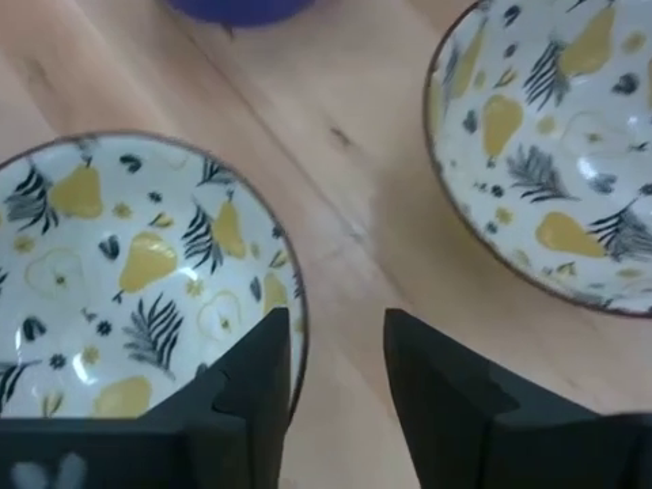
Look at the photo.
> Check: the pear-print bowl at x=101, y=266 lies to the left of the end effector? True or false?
True.
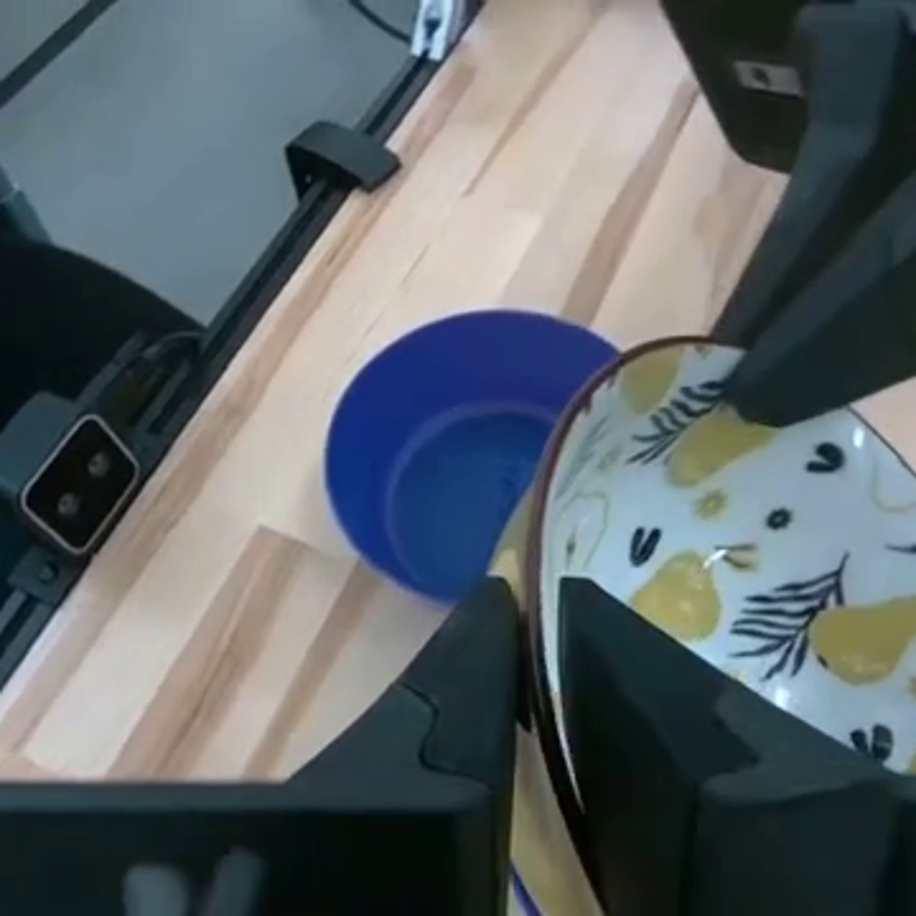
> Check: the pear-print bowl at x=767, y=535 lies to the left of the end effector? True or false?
False.
